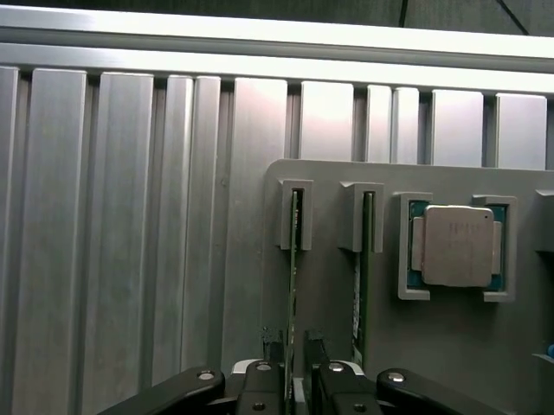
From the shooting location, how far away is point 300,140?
7.90 inches

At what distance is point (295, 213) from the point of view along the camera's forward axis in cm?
17.2

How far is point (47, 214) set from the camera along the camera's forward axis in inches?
7.70

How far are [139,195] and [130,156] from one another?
0.079 feet

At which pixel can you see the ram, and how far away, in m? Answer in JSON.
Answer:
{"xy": [293, 259], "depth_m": 0.168}

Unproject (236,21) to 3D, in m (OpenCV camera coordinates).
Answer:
(-0.024, -0.114, 0.203)

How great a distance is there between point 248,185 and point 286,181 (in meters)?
0.033

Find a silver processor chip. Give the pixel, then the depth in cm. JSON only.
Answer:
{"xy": [456, 245], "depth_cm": 18.0}

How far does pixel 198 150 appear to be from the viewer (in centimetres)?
20.0

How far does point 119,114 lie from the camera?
0.199 m

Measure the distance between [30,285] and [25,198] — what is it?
51 millimetres

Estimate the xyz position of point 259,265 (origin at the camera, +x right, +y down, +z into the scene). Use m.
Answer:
(-0.010, 0.031, 0.197)

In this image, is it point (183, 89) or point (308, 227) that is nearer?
point (308, 227)

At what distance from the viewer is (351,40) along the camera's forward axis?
0.204m

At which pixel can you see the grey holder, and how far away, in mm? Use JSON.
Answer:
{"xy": [433, 347], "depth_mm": 193}

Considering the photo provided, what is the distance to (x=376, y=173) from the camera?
196mm

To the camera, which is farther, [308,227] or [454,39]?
[454,39]

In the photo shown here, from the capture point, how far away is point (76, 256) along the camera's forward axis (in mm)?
196

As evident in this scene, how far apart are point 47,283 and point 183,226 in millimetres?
85

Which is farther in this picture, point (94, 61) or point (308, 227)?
point (94, 61)
